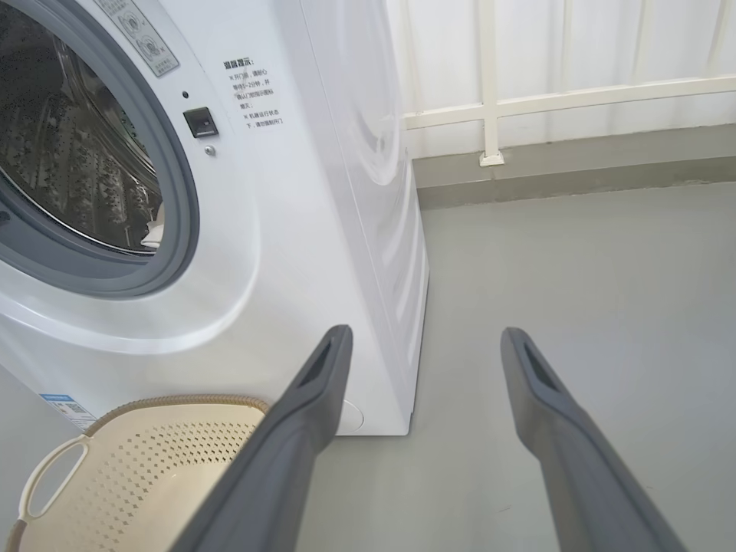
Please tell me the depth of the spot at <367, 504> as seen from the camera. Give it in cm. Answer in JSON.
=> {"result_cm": 47.3}
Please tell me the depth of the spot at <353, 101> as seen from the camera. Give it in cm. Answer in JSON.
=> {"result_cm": 36.9}
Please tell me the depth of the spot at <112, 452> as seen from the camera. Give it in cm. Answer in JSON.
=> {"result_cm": 53.7}
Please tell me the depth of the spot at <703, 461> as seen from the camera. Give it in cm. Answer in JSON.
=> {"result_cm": 39.5}
